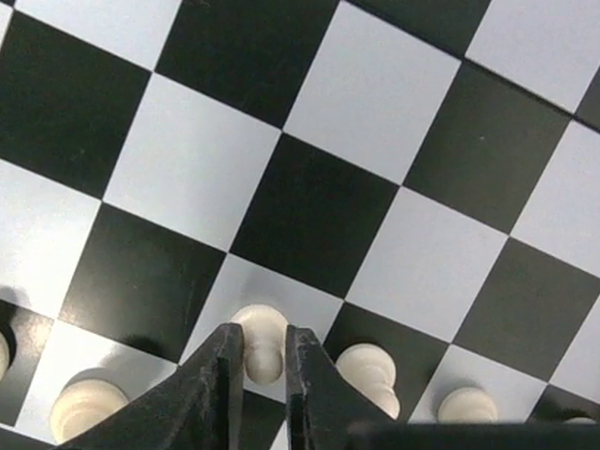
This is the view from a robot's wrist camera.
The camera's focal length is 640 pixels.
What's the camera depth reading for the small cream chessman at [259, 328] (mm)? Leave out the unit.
157
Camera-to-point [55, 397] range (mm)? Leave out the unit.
157
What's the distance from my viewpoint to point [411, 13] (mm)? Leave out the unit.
148
